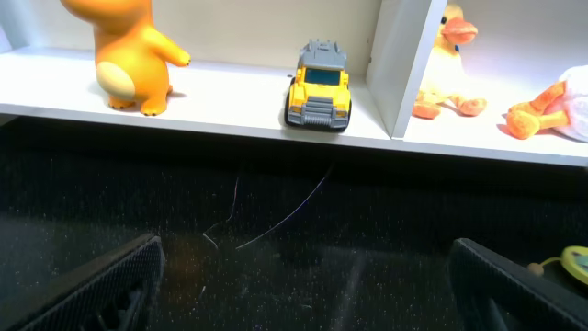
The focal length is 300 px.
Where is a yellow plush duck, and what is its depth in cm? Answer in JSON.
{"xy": [444, 85], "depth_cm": 33.4}
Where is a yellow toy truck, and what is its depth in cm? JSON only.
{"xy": [317, 109], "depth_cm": 27.5}
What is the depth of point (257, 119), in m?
0.307
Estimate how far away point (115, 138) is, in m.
0.433
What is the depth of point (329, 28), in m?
0.412
